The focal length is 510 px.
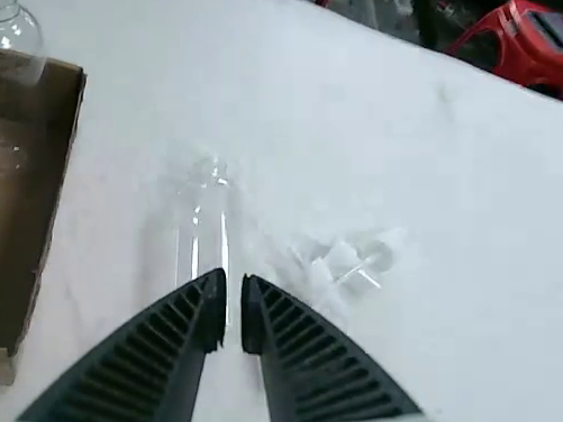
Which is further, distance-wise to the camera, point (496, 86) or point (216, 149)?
point (496, 86)

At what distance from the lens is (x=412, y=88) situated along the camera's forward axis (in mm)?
431

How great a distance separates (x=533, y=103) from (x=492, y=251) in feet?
0.65

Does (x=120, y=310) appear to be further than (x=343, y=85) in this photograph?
No

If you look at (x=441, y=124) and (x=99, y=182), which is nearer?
(x=99, y=182)

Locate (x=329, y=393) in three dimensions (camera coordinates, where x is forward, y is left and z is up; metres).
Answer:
(0.089, -0.008, -0.032)

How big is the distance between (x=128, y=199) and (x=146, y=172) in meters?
0.02

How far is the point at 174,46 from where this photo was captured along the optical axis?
1.151ft

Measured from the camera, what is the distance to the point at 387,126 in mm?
396

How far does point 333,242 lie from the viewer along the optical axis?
32.5 cm

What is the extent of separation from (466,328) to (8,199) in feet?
0.93

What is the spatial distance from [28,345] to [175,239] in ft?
0.30

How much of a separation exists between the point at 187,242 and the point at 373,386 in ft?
0.69

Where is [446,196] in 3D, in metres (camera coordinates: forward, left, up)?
(0.383, -0.123, 0.010)

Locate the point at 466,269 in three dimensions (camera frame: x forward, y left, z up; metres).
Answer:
(0.355, -0.128, -0.041)

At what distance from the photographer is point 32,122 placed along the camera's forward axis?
0.26 meters

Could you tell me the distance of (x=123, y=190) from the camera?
0.29 m

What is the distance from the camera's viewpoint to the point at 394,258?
337 millimetres

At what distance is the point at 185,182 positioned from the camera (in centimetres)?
30.5

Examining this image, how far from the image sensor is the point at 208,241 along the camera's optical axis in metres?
0.29

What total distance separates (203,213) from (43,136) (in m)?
0.10
